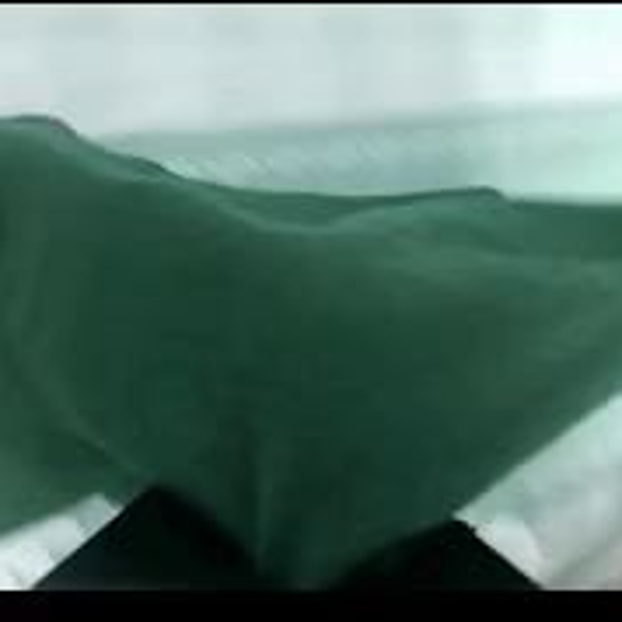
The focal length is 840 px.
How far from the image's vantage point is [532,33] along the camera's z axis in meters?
0.56

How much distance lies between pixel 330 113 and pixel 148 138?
11.3cm

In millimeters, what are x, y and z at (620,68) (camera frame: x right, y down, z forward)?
(226, -178, 616)

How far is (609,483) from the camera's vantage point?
606 millimetres

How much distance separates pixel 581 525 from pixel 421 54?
1.107 feet

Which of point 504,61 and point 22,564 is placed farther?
point 504,61

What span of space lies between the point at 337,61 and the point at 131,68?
0.13 m

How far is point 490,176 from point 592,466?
220 millimetres

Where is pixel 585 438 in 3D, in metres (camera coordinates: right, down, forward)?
(0.192, 0.089, 0.590)

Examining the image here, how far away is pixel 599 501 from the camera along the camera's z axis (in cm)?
59.8

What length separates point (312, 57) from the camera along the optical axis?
0.45 m

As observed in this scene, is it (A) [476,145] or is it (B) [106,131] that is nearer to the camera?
(B) [106,131]

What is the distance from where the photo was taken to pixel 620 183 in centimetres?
61.7

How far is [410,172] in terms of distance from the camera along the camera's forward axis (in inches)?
19.48

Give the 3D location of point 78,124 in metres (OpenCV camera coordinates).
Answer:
(-0.103, -0.083, 0.372)

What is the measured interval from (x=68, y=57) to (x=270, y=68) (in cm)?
11.0

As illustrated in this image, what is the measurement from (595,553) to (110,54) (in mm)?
463

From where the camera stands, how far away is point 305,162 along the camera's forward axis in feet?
1.47

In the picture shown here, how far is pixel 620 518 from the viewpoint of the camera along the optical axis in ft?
2.01

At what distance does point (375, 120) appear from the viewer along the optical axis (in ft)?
1.57
